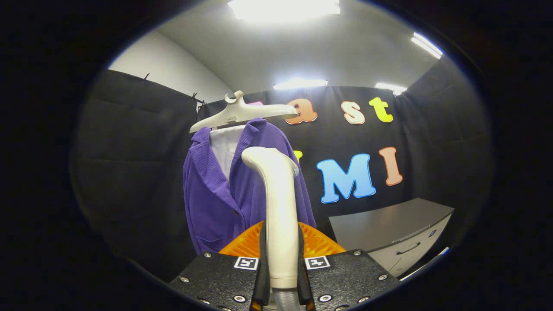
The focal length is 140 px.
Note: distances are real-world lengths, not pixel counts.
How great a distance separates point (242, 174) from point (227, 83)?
2.93 metres

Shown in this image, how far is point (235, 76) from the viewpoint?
2.18m

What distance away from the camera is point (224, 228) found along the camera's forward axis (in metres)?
0.31

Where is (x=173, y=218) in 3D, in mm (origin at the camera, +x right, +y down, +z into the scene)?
(-696, 427, 639)

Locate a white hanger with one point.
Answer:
(241, 112)

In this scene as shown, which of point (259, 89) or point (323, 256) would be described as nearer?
point (323, 256)

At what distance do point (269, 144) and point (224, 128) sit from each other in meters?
0.16

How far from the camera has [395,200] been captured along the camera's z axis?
2.219ft

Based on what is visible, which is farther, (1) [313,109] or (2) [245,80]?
(2) [245,80]

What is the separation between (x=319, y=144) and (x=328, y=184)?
0.941ft

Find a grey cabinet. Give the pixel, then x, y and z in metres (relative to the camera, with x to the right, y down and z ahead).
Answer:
[389,229], at (0.375, 0.271, 0.324)

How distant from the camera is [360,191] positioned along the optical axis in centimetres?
73.1

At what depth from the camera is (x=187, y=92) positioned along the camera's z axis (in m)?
1.21

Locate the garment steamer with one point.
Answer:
(278, 207)

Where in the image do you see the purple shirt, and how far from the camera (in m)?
[224, 189], 0.317 m

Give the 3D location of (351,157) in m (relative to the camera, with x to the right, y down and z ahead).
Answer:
(0.430, -0.023, 0.794)

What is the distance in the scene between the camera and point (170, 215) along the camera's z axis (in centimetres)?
63.2

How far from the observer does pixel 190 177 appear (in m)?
0.34

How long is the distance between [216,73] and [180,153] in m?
2.17

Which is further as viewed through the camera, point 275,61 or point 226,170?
point 275,61

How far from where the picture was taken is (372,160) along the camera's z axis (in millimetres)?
769
